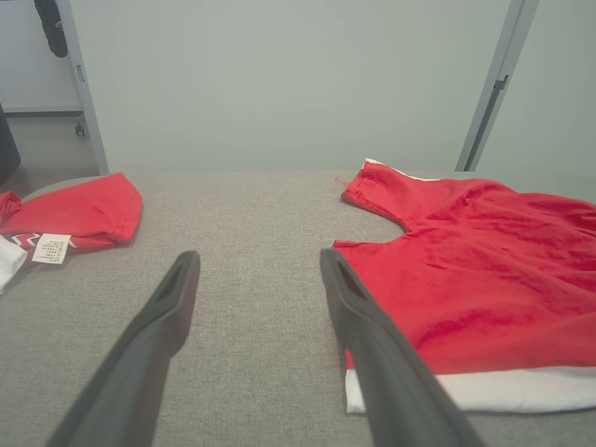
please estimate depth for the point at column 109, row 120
Around 67.5 centimetres.
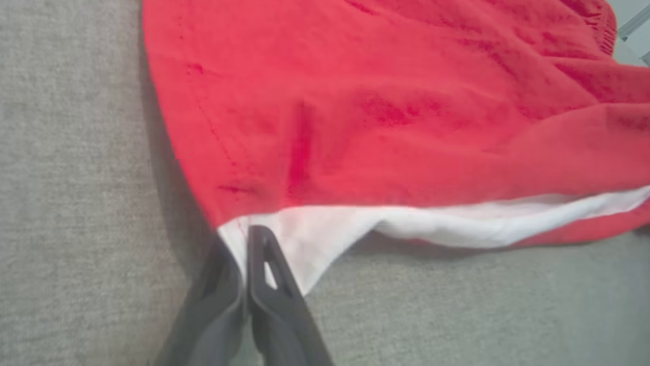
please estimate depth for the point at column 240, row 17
Around 14.2 centimetres.
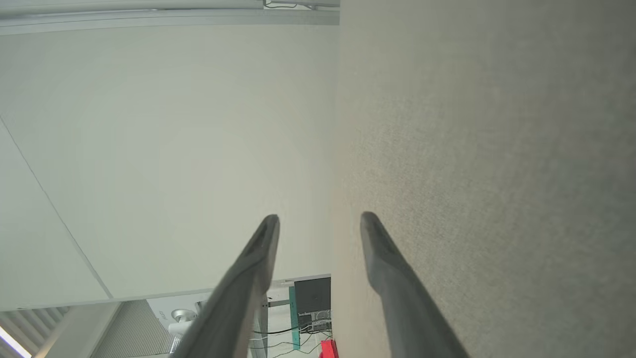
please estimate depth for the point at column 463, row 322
Around 15.2 centimetres.
